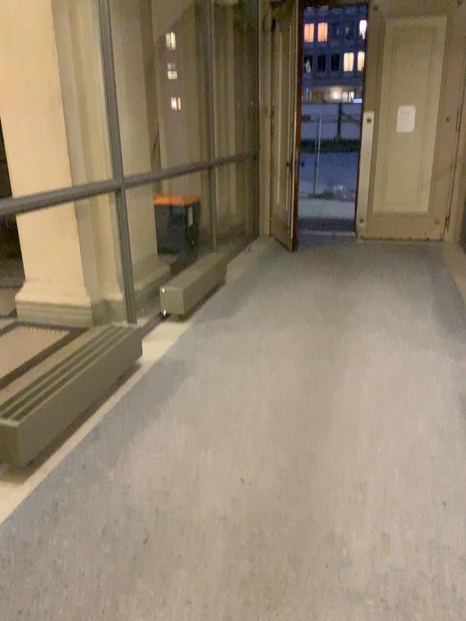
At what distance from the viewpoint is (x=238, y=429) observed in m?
2.72

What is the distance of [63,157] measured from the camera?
12.6 feet

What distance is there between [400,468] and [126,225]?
113 inches

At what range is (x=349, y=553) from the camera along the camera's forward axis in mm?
1906

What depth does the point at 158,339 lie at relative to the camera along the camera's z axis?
3873 mm

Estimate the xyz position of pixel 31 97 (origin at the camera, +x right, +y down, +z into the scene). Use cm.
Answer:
(-146, -150, 374)

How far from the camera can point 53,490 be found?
227 cm

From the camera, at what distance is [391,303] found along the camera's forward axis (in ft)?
15.2

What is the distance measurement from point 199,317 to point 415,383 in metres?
1.89

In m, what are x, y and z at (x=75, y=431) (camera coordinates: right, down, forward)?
(-0.81, 0.67, 2.67)

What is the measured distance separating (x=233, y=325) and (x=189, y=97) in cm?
231

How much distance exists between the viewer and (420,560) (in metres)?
1.87

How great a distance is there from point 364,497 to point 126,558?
100 cm

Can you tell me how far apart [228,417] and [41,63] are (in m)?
2.80

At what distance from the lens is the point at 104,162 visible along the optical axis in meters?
4.01

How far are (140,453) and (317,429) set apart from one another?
0.92 metres

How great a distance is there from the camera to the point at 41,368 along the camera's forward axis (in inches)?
141

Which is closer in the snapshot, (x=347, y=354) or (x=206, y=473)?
(x=206, y=473)

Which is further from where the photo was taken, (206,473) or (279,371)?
(279,371)

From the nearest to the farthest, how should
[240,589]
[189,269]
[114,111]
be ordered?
1. [240,589]
2. [114,111]
3. [189,269]

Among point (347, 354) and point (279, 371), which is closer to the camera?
point (279, 371)

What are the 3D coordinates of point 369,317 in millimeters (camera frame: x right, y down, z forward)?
(1147, 118, 4309)

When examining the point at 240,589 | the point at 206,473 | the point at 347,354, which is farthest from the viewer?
the point at 347,354
